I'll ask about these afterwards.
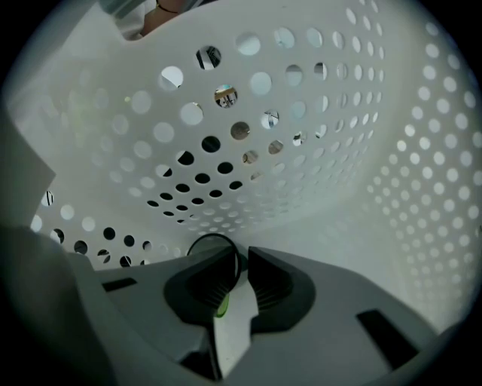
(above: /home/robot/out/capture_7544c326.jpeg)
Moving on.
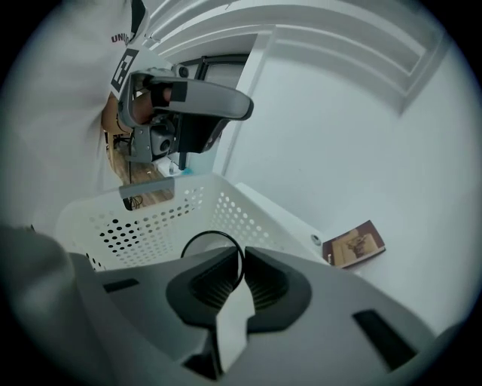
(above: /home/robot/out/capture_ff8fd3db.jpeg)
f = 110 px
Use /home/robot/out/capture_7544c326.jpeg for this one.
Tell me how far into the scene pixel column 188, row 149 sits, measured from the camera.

Around 54 millimetres

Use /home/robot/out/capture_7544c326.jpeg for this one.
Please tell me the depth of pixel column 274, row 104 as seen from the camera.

Around 45 millimetres

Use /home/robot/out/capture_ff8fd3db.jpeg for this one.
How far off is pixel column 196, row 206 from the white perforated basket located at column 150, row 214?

Around 93 millimetres

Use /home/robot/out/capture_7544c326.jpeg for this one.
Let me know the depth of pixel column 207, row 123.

Around 48 millimetres

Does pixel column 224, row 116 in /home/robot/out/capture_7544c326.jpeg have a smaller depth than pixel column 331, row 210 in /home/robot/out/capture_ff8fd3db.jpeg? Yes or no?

Yes

